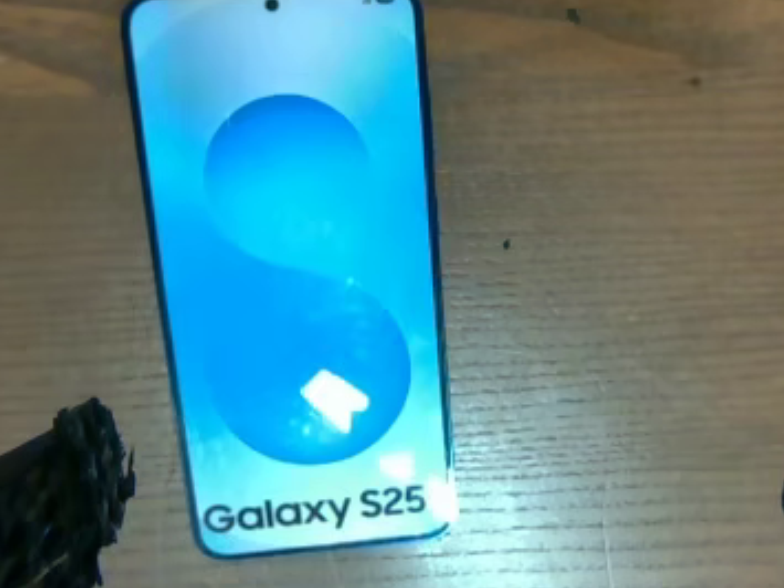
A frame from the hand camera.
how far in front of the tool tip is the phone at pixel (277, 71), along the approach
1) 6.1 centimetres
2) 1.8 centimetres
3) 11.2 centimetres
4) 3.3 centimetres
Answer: 3) 11.2 centimetres
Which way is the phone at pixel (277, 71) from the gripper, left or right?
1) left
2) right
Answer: 1) left
